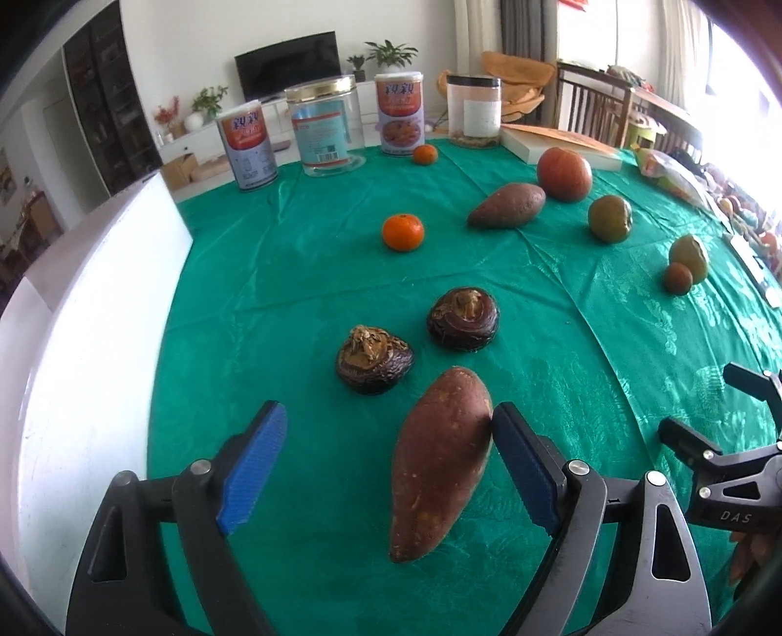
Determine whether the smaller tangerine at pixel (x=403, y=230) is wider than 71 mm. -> No.
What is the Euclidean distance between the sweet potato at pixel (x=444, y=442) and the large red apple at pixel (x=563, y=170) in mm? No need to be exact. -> 301
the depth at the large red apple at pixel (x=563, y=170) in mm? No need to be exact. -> 250
